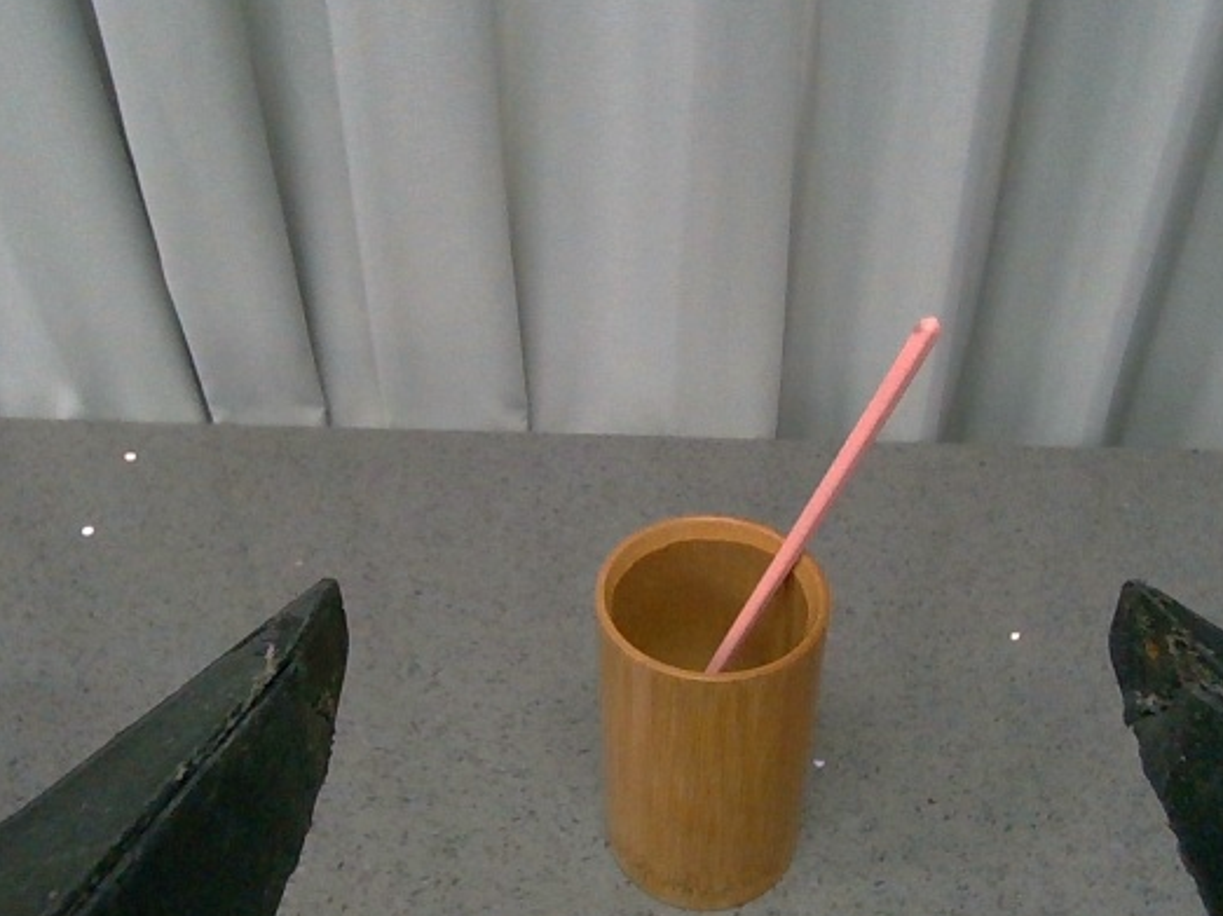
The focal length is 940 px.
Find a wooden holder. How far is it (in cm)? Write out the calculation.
Pixel: (708, 748)
Endpoints: (603, 713), (814, 713)
Size in pixels = 814 - 603 = 211 px
Actual size ~ 7.1 cm
Distance = focal length * actual size / size in pixels = 940 * 7.1 / 211 = 31.6 cm
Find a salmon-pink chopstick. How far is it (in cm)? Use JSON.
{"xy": [926, 331], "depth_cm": 30.8}
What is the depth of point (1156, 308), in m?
0.63
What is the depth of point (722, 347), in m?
0.59
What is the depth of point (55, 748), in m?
0.41
